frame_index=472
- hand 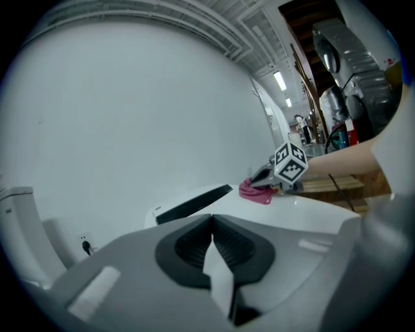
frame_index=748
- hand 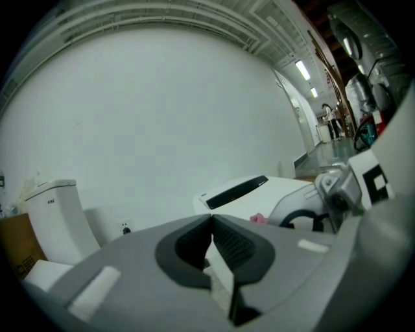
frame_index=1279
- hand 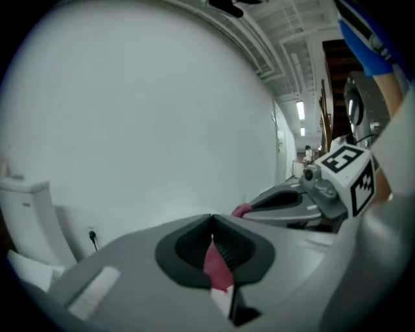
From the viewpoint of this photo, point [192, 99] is 58.6cm away.
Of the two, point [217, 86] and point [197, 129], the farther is point [217, 86].
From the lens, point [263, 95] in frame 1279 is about 144.0cm away.
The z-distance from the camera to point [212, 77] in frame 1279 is 68.8cm.
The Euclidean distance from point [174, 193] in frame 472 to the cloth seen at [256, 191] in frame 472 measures 38.4cm.
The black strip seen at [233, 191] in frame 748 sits 33.8cm from the camera.
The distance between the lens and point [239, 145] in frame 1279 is 92.4cm.
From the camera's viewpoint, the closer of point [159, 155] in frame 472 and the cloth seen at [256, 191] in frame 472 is the cloth seen at [256, 191] in frame 472.
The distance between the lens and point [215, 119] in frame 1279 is 71.6cm.
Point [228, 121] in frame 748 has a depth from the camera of 65.0cm.
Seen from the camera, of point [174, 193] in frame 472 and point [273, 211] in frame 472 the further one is point [174, 193] in frame 472.
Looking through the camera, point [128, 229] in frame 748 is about 33.7cm away.
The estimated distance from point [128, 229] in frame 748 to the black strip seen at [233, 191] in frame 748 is 52.2cm.
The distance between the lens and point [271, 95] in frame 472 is 305.9cm.
